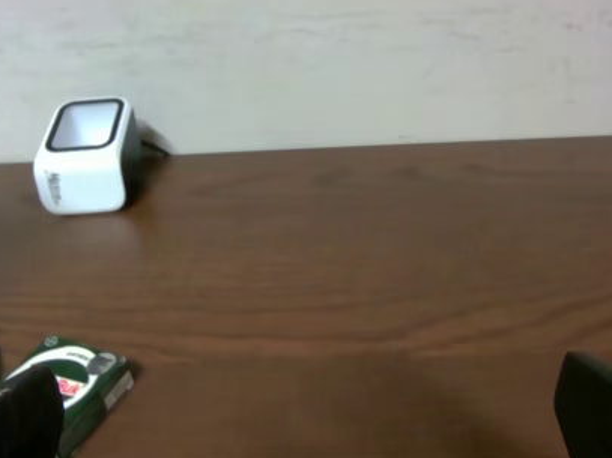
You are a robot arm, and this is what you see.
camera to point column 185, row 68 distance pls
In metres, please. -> 0.559
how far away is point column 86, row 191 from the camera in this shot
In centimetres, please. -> 48.1
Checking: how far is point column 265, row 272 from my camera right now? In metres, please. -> 0.396
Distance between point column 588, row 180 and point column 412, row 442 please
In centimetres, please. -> 36.4
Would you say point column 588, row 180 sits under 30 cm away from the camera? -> No
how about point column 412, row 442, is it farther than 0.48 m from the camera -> No
